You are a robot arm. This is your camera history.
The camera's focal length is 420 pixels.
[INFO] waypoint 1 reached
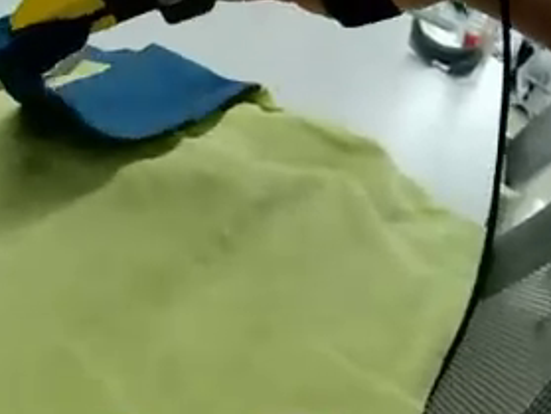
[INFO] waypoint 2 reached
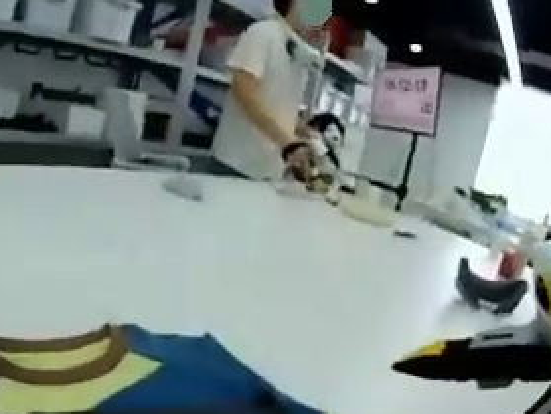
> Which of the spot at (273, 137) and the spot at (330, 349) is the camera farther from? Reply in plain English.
I'd go with the spot at (273, 137).
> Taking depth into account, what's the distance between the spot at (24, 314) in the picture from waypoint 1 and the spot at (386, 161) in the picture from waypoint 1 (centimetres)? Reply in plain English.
Just about 28.4 cm.
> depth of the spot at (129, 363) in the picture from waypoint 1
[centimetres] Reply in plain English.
Maybe 15.2 cm.
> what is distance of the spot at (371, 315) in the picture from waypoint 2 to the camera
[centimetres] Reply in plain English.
Close to 58.7 cm.
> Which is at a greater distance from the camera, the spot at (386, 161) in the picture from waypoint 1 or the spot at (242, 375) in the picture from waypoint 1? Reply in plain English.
The spot at (386, 161) in the picture from waypoint 1 is deeper.
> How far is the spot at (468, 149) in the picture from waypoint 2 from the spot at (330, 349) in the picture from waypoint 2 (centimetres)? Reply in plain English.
Around 576.0 cm, point to point.
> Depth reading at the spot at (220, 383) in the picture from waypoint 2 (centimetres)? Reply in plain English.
About 32.8 cm from the camera.
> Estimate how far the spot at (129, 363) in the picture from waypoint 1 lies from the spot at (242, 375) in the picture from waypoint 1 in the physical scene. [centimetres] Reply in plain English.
Best guess: 4.7 cm.
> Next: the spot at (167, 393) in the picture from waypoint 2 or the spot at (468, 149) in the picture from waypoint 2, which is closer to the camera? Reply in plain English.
The spot at (167, 393) in the picture from waypoint 2, by the look of it.
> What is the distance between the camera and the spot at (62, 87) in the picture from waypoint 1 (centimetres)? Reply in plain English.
Depth: 30.9 cm.
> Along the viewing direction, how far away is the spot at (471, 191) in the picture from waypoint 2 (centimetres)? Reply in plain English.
Its depth is about 373.2 cm.
